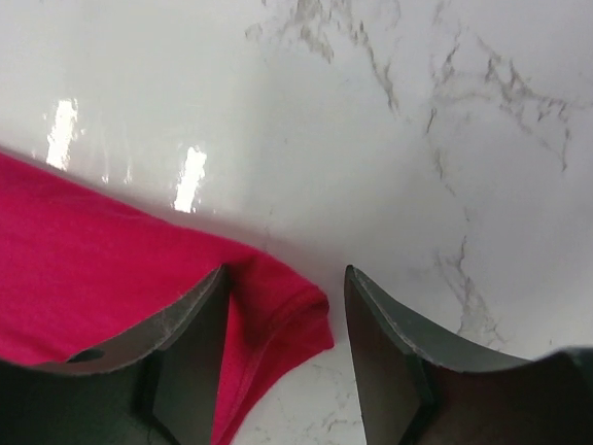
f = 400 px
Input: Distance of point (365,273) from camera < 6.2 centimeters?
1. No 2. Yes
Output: 1
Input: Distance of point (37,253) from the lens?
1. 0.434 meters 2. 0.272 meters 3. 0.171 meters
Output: 3
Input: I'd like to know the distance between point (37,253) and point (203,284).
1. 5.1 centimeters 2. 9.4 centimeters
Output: 2
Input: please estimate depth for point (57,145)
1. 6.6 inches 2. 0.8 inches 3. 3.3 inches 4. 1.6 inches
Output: 1
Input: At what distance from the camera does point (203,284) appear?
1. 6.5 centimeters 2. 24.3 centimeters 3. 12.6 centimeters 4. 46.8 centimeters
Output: 3
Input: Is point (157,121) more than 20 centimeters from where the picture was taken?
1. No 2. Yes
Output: 1
